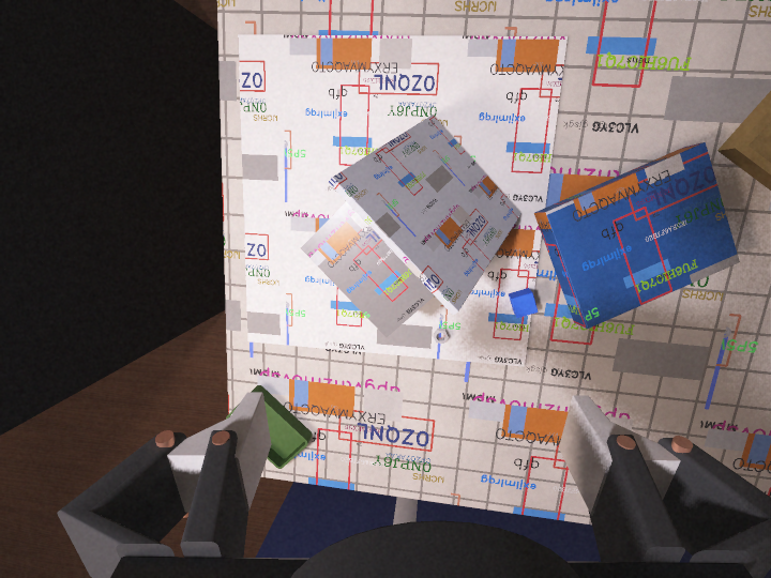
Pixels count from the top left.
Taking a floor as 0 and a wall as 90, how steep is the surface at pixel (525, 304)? 0 degrees.
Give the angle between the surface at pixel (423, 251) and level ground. 58 degrees.
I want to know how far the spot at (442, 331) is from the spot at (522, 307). 75 mm.
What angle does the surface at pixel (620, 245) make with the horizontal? 12 degrees.
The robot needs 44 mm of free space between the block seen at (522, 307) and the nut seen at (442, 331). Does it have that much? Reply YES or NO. YES.
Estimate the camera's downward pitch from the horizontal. 75 degrees.
